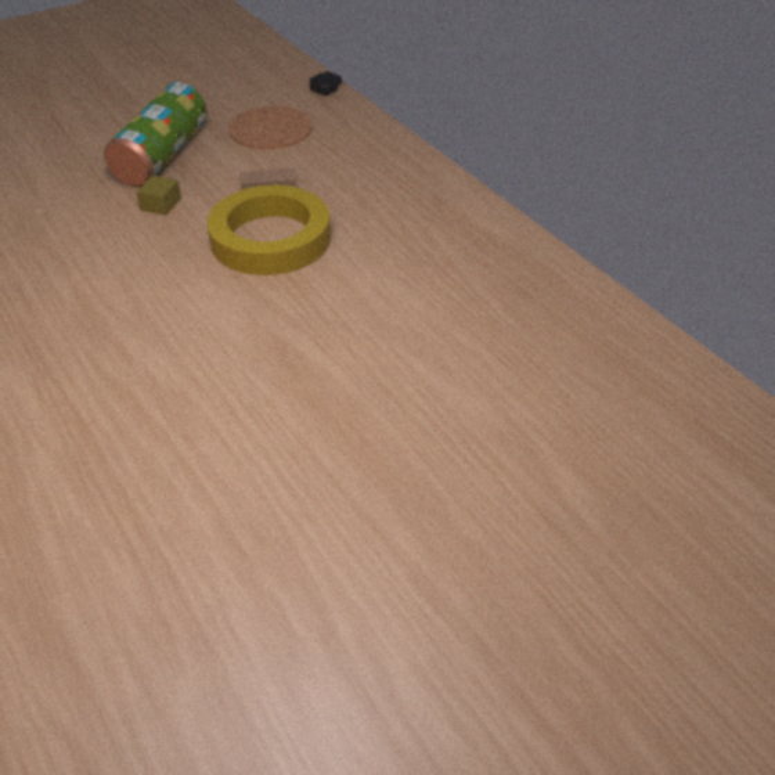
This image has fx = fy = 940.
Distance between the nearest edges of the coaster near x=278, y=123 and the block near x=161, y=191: 11.4cm
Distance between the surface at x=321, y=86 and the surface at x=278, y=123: 8.3cm
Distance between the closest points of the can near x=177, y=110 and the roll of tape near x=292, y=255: 9.3cm
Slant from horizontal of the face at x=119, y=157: 90 degrees
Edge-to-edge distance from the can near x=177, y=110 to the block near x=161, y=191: 0.6cm
